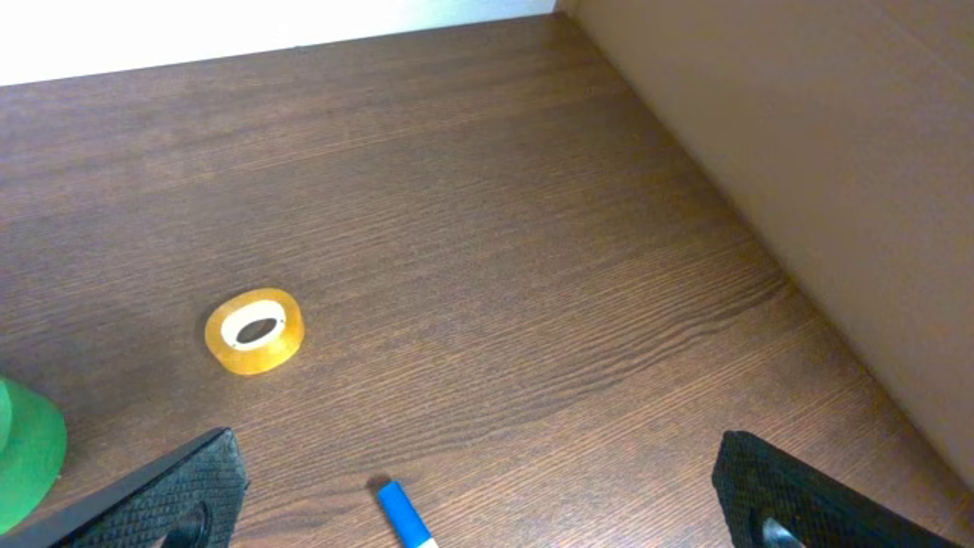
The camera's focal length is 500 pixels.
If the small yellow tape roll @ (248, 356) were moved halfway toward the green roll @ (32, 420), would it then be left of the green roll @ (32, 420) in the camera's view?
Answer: no
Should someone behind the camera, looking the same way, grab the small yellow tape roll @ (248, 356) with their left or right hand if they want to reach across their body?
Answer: right
